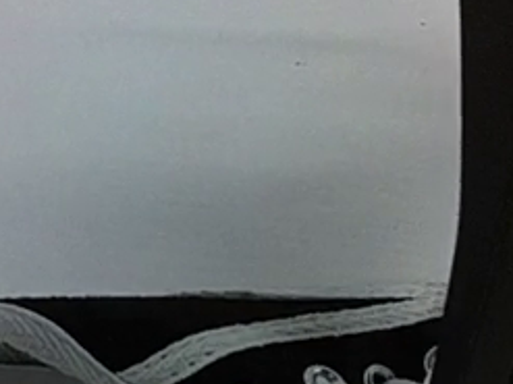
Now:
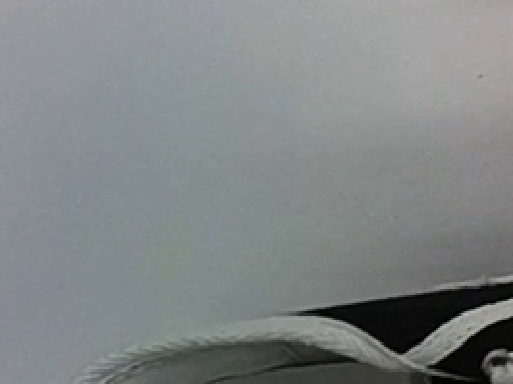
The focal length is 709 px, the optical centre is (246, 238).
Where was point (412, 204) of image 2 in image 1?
[191, 193]
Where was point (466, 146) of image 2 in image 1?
[265, 137]
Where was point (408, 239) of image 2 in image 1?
[178, 232]
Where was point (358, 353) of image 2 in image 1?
[61, 364]
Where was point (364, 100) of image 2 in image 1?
[163, 71]
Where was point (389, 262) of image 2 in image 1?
[152, 255]
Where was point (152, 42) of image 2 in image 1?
out of view
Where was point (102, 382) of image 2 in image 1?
out of view
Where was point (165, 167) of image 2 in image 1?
out of view
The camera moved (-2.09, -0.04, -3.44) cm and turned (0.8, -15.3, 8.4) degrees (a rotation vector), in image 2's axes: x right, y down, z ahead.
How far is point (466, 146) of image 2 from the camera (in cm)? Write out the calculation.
In image 1: (265, 137)
Lens distortion: too large to triangulate
Depth ≈ 27.0 cm
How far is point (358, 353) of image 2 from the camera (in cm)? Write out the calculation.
In image 1: (61, 364)
Lens distortion: too large to triangulate
Depth ≈ 15.6 cm
